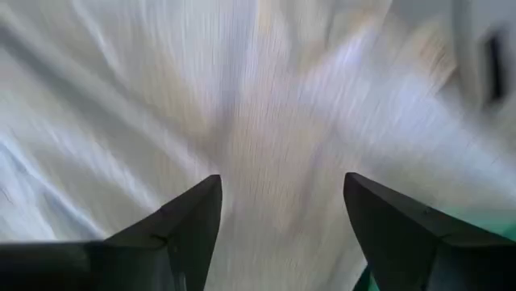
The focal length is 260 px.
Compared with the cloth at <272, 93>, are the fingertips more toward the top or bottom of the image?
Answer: The fingertips are closer to the bottom edge than the cloth at <272, 93>.
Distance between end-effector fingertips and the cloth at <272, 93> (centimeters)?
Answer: 7.4 centimeters, roughly.
